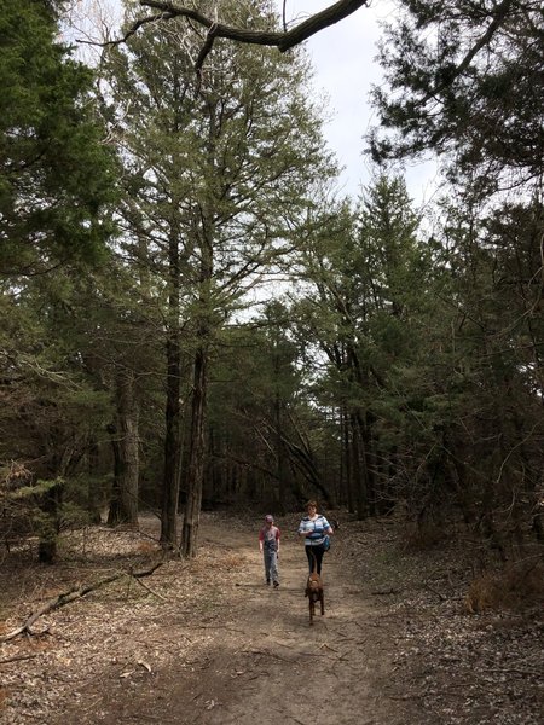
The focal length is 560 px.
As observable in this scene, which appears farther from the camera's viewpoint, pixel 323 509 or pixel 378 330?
pixel 323 509

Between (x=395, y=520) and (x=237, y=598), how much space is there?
35.7ft

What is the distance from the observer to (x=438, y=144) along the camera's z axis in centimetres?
565

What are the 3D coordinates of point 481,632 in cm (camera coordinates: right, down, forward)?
(265, 341, 710)

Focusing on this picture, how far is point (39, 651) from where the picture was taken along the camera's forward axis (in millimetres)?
7352

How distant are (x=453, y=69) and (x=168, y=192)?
25.4 ft

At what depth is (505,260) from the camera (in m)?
6.18

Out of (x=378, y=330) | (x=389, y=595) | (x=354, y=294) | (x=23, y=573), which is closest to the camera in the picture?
(x=389, y=595)

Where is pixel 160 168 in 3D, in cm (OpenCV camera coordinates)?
(-229, -397, 1152)

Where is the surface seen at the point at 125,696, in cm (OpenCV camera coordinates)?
(-156, 356, 599)

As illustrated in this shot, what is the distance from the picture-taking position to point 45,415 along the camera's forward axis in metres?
11.4

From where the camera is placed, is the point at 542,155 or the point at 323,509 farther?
the point at 323,509

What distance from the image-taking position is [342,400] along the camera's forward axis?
2119 centimetres

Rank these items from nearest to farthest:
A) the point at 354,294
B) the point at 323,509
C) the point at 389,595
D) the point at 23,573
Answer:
the point at 389,595, the point at 23,573, the point at 354,294, the point at 323,509

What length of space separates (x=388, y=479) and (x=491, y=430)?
3.70 meters

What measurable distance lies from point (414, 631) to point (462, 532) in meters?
6.26

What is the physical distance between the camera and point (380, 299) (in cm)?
2225

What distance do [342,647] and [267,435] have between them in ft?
79.7

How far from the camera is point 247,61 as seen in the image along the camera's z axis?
12211 mm

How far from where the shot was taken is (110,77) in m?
12.4

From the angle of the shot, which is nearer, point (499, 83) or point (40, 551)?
point (499, 83)

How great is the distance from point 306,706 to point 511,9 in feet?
21.1

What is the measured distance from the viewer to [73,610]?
934 cm
